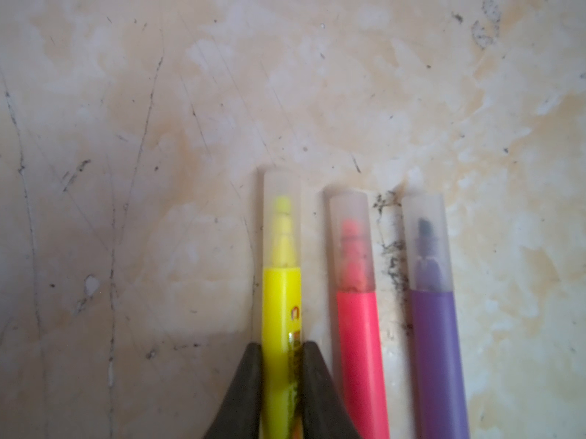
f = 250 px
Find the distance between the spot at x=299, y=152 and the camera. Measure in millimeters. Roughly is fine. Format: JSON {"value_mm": 110}
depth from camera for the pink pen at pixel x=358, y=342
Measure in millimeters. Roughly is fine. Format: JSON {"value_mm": 91}
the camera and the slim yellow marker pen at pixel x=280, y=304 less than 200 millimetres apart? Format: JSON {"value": true}
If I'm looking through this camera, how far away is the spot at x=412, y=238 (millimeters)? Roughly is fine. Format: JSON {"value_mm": 104}
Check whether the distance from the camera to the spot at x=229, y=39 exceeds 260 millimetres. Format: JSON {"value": false}
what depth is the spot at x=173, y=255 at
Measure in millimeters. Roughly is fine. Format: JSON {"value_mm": 99}
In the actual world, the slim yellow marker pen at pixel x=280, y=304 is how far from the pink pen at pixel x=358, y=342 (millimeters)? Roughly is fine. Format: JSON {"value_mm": 31}
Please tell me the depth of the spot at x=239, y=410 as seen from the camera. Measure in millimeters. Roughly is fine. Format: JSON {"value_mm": 63}
